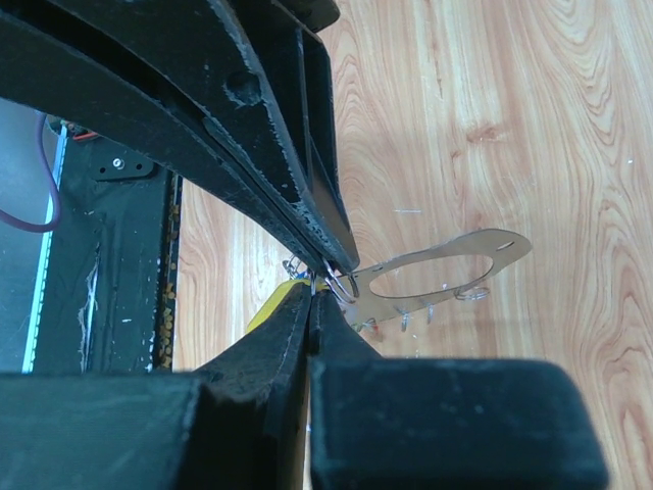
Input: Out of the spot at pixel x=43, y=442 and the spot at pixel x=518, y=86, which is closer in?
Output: the spot at pixel x=43, y=442
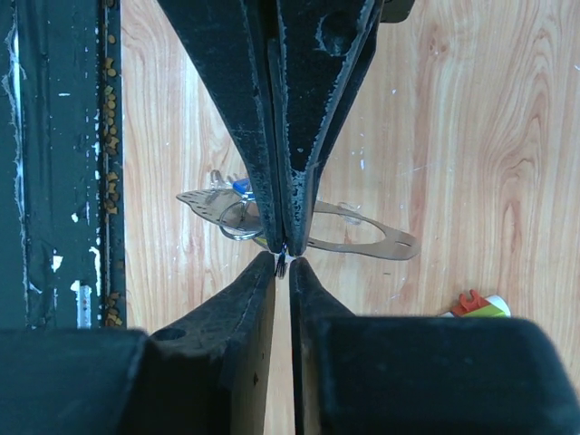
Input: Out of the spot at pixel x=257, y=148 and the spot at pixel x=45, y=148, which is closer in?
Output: the spot at pixel x=257, y=148
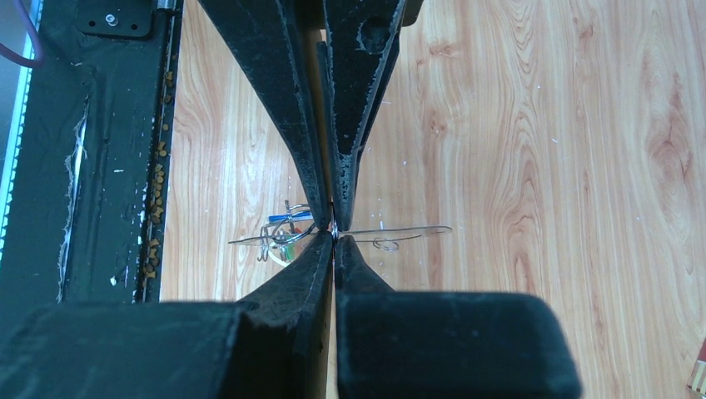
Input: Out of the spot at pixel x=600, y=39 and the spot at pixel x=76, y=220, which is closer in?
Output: the spot at pixel x=76, y=220
